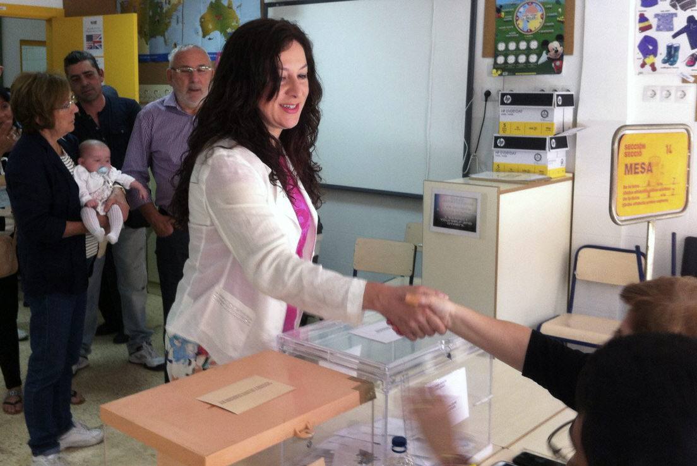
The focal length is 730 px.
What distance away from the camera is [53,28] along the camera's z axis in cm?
600

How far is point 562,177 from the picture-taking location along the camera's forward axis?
13.7 feet

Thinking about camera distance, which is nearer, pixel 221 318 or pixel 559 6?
pixel 221 318

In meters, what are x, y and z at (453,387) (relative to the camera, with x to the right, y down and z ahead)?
(0.22, 0.33, 1.55)

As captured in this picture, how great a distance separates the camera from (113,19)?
18.3 ft

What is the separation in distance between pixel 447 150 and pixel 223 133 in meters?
3.21

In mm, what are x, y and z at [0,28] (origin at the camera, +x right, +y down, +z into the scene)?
(-3843, -2262, 8117)

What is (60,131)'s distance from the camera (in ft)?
9.67

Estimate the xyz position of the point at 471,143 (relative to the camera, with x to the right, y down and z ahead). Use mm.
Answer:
(775, -566, 4633)

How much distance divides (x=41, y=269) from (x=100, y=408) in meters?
1.85

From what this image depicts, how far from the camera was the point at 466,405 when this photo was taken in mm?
1609

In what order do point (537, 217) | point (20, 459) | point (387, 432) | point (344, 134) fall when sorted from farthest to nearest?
point (344, 134) > point (537, 217) > point (20, 459) > point (387, 432)

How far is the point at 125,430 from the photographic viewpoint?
1179 mm

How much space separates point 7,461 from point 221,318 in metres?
2.13

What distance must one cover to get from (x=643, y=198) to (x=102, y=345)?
3730mm

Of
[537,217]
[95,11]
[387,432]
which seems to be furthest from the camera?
[95,11]

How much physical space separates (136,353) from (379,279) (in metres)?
1.71

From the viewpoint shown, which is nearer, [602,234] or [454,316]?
[454,316]

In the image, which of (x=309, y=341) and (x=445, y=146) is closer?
(x=309, y=341)

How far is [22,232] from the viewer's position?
9.53ft

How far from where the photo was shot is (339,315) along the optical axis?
1.42 metres

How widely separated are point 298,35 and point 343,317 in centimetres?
68

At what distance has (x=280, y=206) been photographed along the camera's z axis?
1.61 metres
